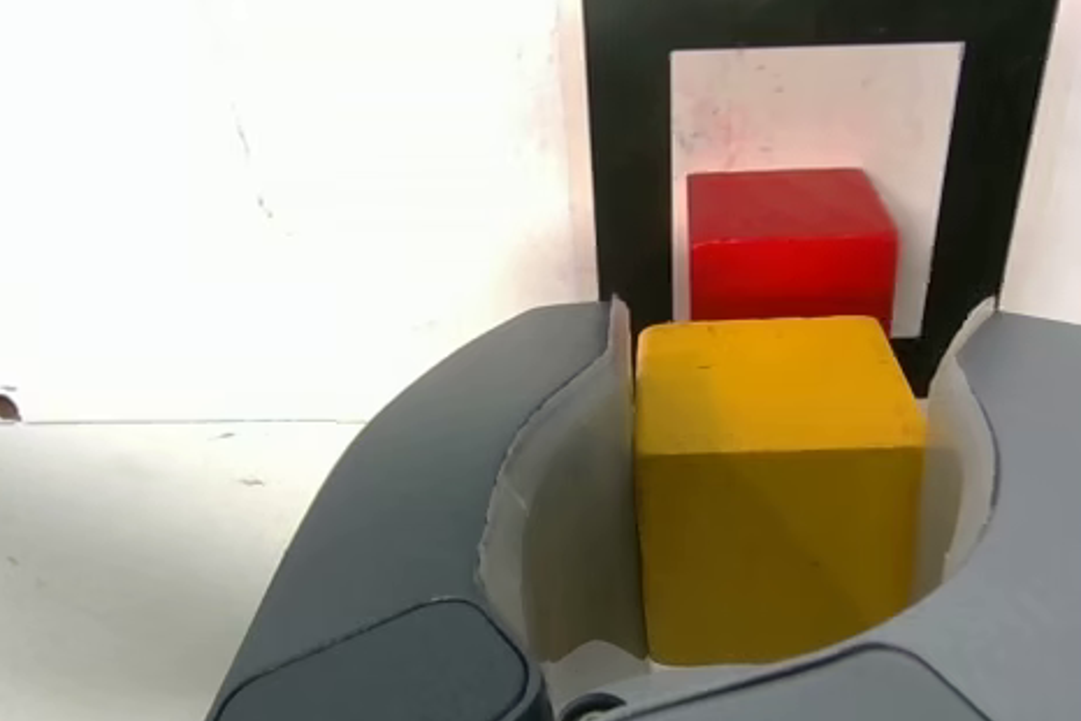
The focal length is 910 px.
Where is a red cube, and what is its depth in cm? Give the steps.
Position in the image: (785, 242)
Endpoints: (690, 251), (896, 251)
Apparent span = 896 - 690 = 206 px
Real span ≈ 3.9 cm
Distance from the camera = focal length × real span / apparent span = 910 × 3.9 / 206 = 17.2 cm
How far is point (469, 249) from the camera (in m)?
0.215
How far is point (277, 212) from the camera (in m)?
0.211
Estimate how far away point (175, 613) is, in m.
0.284
